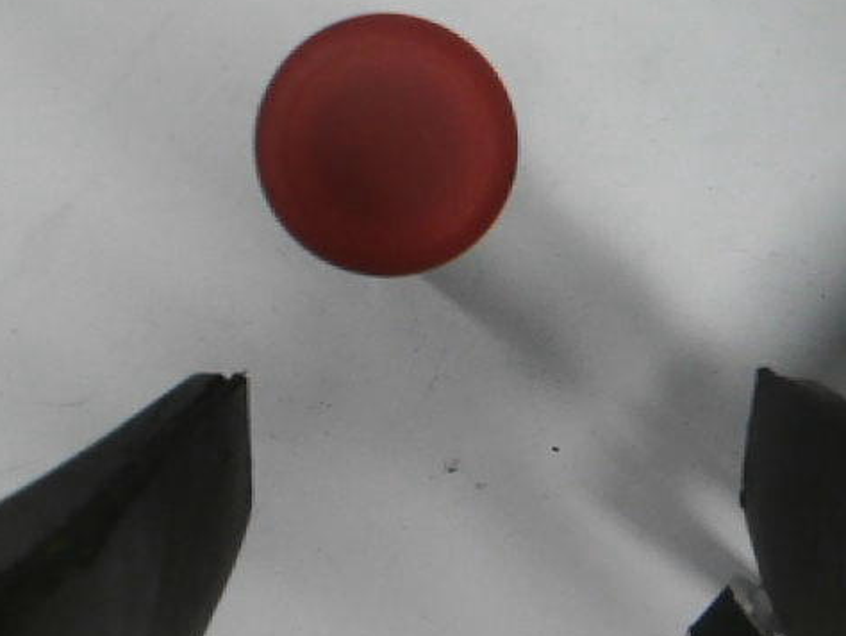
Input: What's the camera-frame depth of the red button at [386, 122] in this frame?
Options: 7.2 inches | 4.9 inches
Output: 4.9 inches
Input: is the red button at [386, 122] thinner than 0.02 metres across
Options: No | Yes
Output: No
